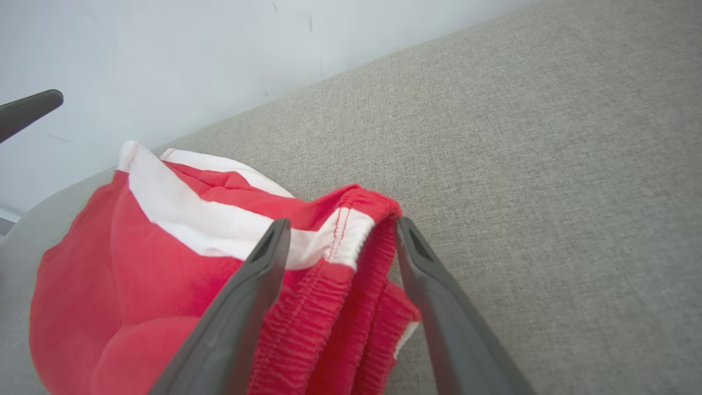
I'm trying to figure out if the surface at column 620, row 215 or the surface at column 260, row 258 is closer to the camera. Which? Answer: Of the surface at column 260, row 258 and the surface at column 620, row 215, the one nearer the lens is the surface at column 260, row 258.
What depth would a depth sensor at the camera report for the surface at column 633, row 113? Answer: The surface at column 633, row 113 appears at a camera distance of 5 inches.
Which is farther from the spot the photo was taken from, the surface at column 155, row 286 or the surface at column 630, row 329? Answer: Of the pair the surface at column 155, row 286 and the surface at column 630, row 329, the one farther out is the surface at column 155, row 286.
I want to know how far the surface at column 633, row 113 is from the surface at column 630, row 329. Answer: A string stretched from the surface at column 633, row 113 to the surface at column 630, row 329 would measure 4 inches.
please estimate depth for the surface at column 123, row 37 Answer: The photo places the surface at column 123, row 37 at a depth of 14 inches.
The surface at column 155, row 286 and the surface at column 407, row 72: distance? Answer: The surface at column 155, row 286 and the surface at column 407, row 72 are 9 inches apart.
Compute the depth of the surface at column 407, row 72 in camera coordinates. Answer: The photo places the surface at column 407, row 72 at a depth of 8 inches.
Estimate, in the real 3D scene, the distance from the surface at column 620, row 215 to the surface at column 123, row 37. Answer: A straight line from the surface at column 620, row 215 to the surface at column 123, row 37 would be 21 inches long.
